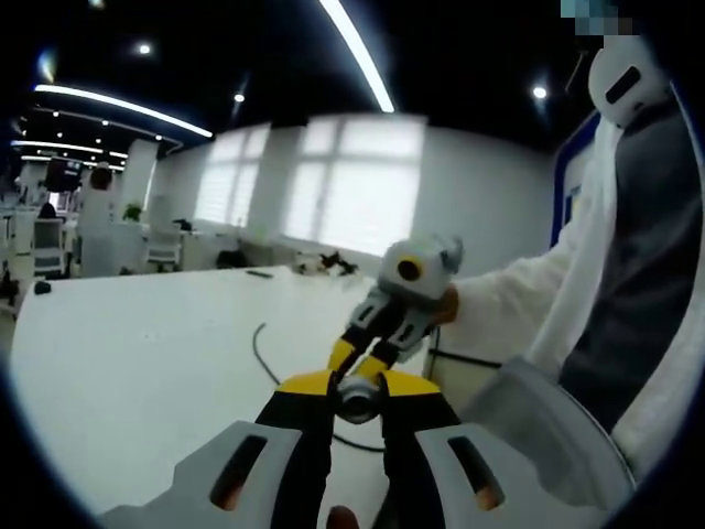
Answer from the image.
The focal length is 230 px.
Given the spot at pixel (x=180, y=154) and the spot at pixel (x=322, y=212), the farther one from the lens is the spot at pixel (x=180, y=154).
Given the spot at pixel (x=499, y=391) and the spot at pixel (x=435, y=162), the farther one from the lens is the spot at pixel (x=435, y=162).
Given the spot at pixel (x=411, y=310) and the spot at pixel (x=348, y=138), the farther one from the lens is the spot at pixel (x=348, y=138).
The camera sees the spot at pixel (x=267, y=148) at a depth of 9 ft.
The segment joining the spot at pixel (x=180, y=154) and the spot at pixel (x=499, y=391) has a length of 19 ft.
